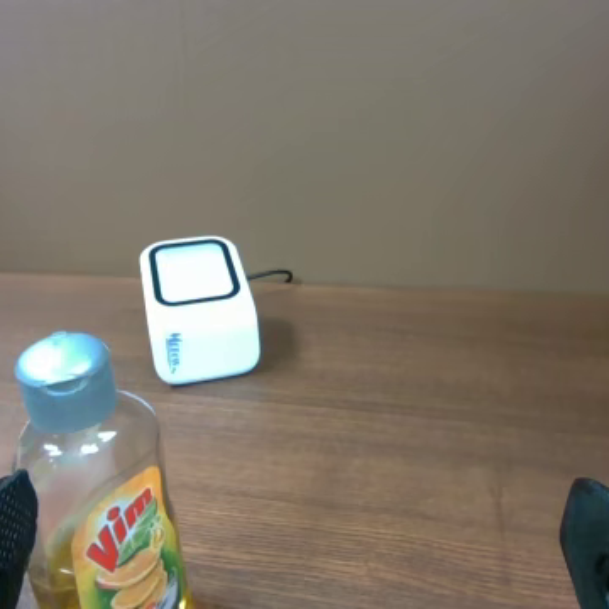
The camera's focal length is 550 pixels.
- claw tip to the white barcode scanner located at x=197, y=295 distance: 38.1 centimetres
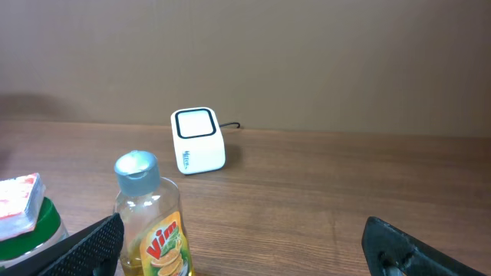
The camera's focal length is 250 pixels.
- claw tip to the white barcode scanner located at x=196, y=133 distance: 38.1 centimetres
